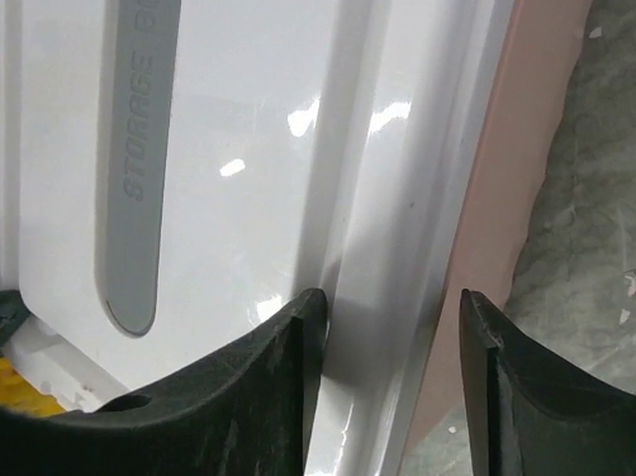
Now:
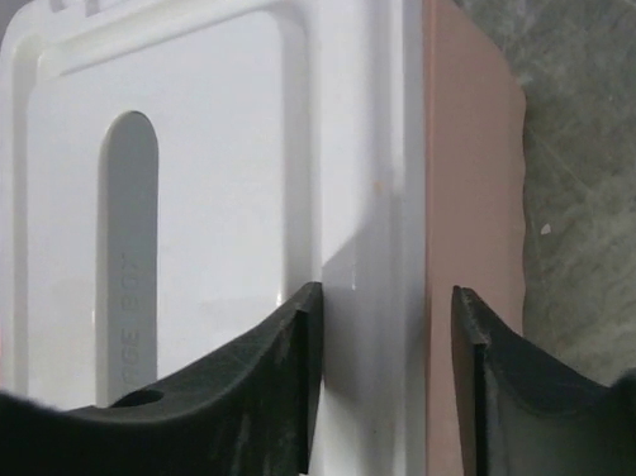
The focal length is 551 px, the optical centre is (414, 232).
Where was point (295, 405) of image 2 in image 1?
on the gripper
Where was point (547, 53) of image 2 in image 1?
out of view
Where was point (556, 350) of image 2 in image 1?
[575, 162]
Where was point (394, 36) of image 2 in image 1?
out of view
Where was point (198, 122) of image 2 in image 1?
out of view
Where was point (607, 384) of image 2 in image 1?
[619, 202]
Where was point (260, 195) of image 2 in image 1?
out of view
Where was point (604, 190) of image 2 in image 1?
out of view
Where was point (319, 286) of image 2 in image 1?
moved
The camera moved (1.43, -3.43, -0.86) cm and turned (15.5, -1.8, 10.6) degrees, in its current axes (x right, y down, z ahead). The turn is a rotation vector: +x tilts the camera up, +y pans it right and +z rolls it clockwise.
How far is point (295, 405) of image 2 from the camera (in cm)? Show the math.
Match in image 1: it moves with the camera, so can't triangulate
Estimated depth ≈ 10.6 cm
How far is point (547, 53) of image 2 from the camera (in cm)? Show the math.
Match in image 1: out of view, so can't triangulate
Estimated depth ≈ 27.5 cm
